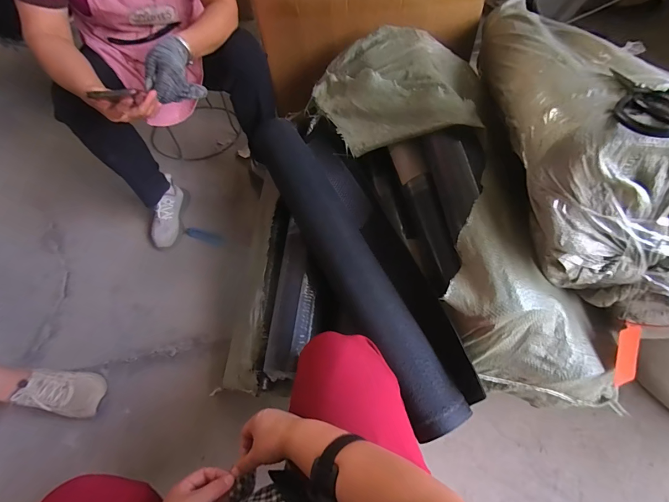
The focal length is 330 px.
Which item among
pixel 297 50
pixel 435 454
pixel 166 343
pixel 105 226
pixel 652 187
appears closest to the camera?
pixel 652 187

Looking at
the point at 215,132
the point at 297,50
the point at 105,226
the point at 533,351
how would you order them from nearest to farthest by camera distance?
the point at 533,351 < the point at 297,50 < the point at 105,226 < the point at 215,132

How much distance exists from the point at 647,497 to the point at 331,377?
0.805 metres

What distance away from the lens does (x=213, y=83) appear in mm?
906

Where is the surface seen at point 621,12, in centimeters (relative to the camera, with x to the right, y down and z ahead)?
(149.6, -124.2, 174.4)

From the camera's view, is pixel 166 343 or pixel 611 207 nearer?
pixel 611 207

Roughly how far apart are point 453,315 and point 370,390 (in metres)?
0.216

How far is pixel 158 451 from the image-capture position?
79.2 centimetres

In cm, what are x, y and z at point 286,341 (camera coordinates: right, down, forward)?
(-10.2, 19.5, 71.6)

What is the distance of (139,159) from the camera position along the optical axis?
977 millimetres

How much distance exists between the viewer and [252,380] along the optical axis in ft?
2.507

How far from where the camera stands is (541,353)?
0.588 metres

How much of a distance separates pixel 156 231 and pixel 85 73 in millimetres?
488

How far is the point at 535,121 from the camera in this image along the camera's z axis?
513 mm

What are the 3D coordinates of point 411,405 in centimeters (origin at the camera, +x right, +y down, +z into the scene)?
(13.4, 27.0, 58.4)

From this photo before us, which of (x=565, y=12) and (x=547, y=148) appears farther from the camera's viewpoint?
(x=565, y=12)

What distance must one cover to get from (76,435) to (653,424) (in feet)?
4.540

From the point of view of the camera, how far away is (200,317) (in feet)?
3.204

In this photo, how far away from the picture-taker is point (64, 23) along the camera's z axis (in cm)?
71.1

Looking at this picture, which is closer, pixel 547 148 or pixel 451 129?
pixel 547 148

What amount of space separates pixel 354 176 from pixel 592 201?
0.503 metres

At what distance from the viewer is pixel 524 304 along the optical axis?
0.539m

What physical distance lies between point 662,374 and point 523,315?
0.598 metres
